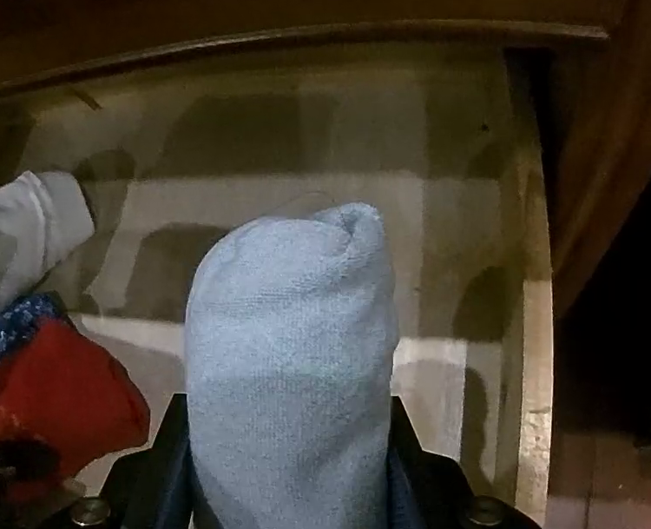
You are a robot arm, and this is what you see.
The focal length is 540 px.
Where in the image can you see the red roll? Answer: 62,405
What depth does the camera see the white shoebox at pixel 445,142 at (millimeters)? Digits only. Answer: White shoebox not found
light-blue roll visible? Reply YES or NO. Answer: YES
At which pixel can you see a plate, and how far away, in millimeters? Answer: No plate visible
